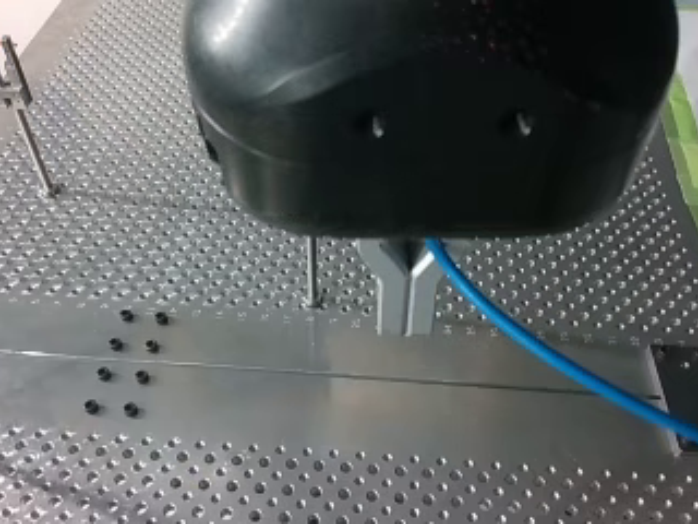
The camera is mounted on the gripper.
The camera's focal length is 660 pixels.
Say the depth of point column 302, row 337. 56.3cm
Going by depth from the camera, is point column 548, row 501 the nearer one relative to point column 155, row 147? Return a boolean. true
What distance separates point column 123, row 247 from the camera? 62.9cm
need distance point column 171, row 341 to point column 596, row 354 35.9cm
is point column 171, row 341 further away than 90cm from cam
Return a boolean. false
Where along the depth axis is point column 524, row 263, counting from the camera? 63.0cm
